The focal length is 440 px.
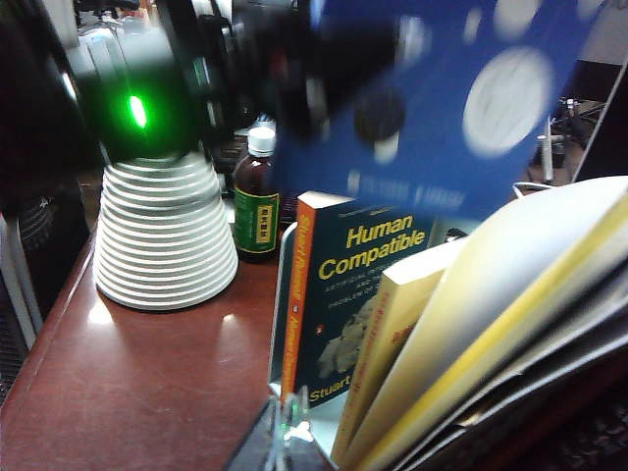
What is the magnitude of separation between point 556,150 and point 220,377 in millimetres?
933

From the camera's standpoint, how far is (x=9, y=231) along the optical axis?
1.513ft

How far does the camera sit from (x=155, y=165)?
44.7 cm

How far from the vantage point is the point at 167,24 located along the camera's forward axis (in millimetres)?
177

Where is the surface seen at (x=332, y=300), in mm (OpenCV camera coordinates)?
(10, 53, 352)

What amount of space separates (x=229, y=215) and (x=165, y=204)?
0.640ft

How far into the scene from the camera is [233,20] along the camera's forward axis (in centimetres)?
18.2

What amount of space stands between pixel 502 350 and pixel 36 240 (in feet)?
1.69

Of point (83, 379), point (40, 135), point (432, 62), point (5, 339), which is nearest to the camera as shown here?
point (40, 135)

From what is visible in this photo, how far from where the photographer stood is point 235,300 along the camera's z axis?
21.23 inches

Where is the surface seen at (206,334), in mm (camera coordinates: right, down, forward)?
(-124, 110, 489)

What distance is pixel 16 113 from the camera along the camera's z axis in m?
0.16

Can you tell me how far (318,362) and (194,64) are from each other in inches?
10.93

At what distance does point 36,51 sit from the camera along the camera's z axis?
6.36 inches

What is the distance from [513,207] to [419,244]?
166 millimetres

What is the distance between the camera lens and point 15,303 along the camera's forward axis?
19.54 inches

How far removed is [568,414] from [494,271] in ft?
0.27

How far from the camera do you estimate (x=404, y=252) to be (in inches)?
14.86

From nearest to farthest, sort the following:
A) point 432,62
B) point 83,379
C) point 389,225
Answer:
point 432,62
point 389,225
point 83,379

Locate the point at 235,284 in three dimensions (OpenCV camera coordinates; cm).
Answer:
(-10.7, 6.3, 56.4)

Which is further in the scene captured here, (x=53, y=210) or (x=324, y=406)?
(x=53, y=210)

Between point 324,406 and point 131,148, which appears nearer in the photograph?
point 131,148

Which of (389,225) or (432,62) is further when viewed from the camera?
(389,225)
